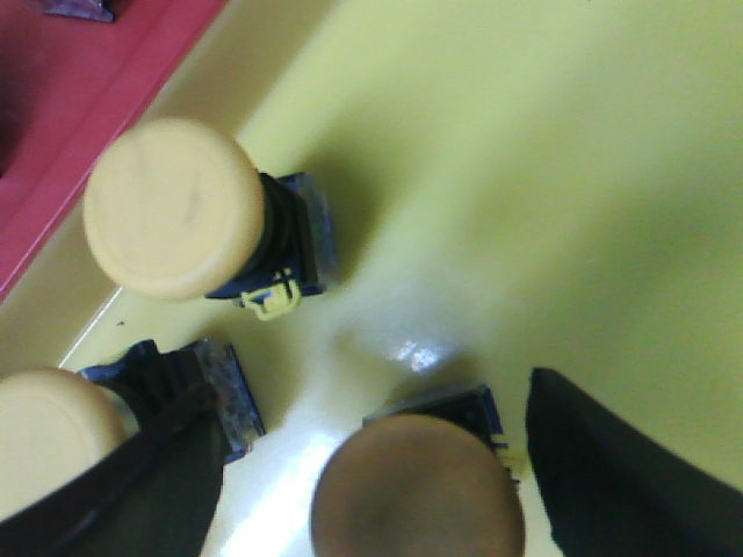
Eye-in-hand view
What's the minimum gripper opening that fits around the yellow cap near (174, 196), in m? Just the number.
0.037
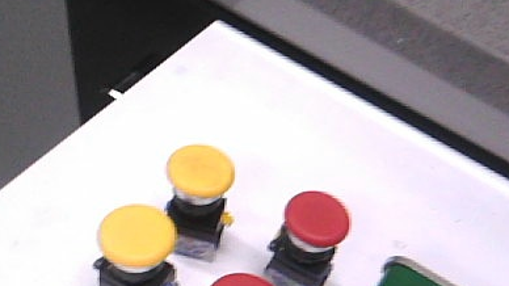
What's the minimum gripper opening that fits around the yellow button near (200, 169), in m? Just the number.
0.036
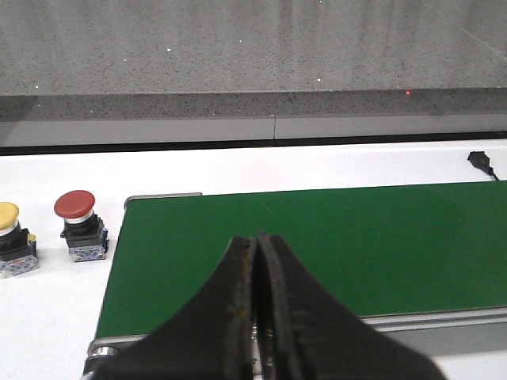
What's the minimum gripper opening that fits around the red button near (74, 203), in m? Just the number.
0.037
